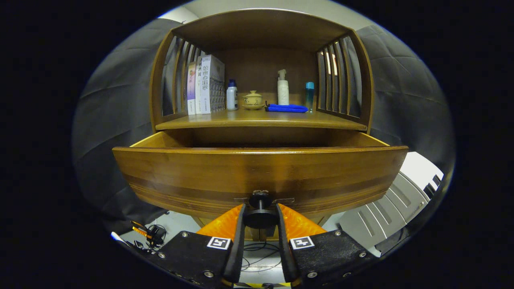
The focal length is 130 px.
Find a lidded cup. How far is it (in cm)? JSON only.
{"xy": [253, 99], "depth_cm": 43.6}
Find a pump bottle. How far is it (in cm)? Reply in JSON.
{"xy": [283, 88], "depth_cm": 44.8}
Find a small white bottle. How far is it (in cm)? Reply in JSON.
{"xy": [231, 95], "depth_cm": 42.5}
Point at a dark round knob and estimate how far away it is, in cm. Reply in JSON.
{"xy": [260, 216], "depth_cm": 10.9}
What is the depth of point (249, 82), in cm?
51.2
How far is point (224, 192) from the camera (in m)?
0.15
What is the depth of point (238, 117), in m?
0.28
